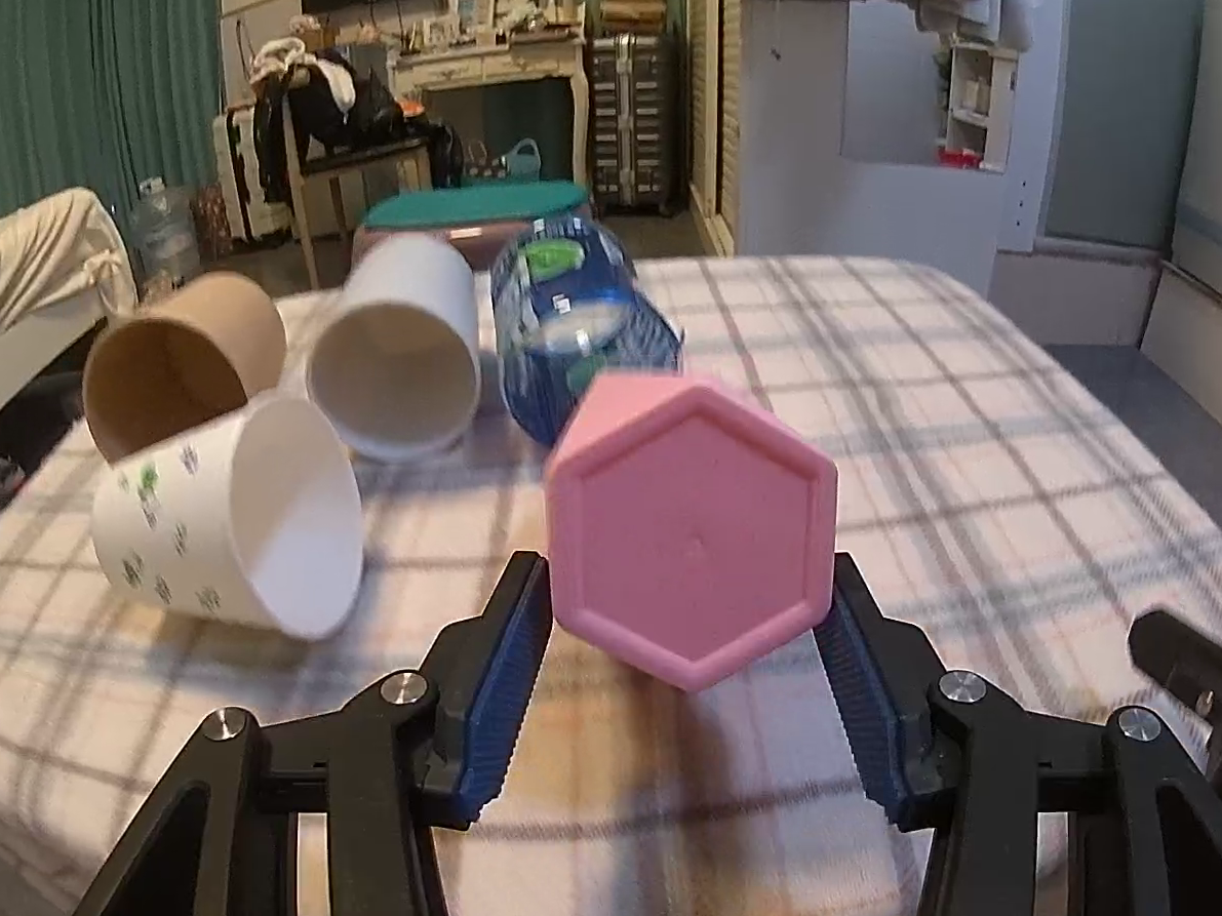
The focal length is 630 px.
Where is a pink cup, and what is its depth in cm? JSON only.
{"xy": [694, 536], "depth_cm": 9.8}
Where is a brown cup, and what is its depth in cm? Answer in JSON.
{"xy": [181, 360], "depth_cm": 24.8}
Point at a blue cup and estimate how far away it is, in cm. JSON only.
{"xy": [581, 329], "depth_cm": 21.7}
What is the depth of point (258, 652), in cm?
15.5
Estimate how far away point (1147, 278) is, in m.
1.365
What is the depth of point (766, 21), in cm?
100.3
